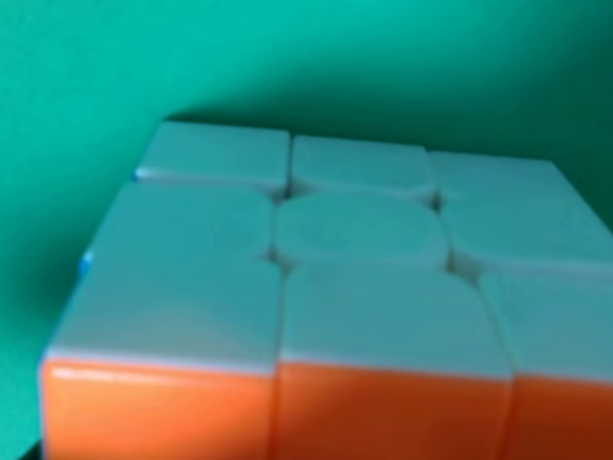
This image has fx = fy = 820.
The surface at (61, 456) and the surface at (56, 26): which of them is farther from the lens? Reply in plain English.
Farther: the surface at (56, 26)
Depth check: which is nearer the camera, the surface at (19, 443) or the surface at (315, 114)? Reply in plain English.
The surface at (315, 114) is closer to the camera.
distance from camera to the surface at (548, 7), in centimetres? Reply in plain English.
The camera is 11.2cm from the surface at (548, 7).
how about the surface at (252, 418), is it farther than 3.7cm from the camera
Yes
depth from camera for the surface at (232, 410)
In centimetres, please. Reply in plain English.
Its depth is about 7.0cm.
